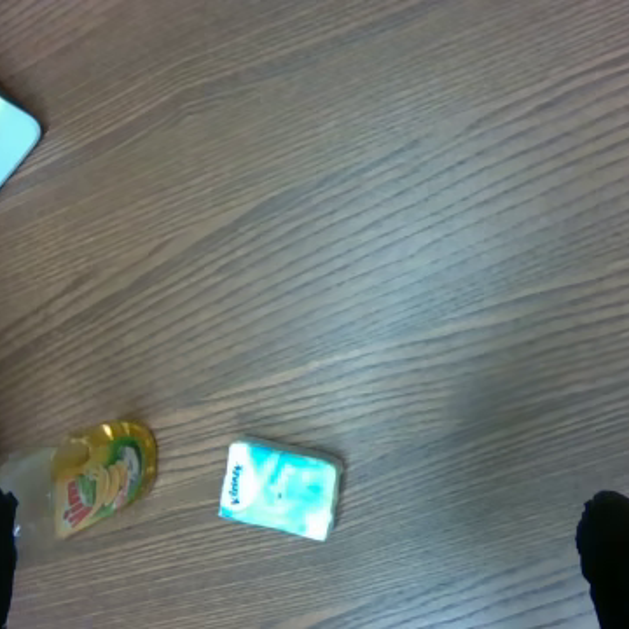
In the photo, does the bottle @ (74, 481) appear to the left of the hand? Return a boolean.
true

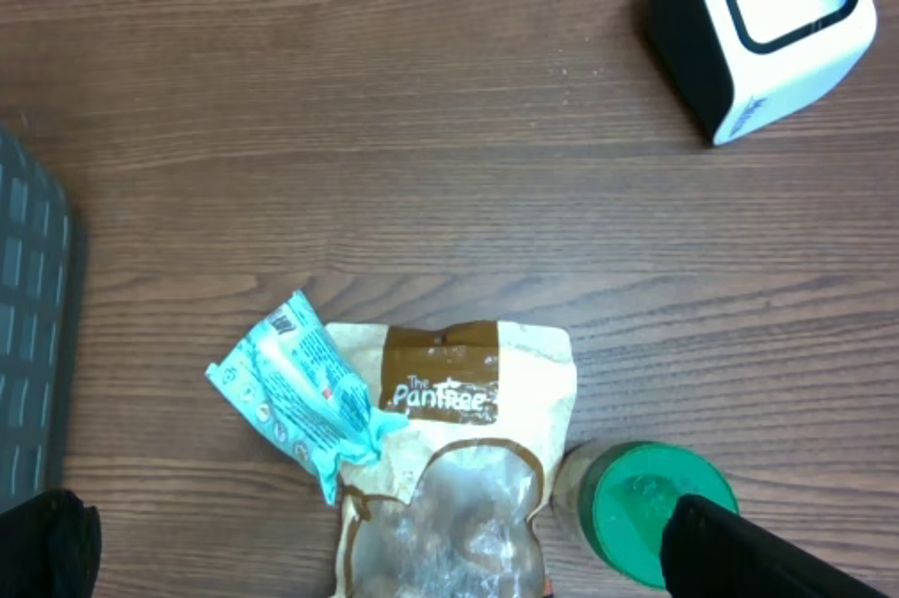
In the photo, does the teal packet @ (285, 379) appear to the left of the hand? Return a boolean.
true

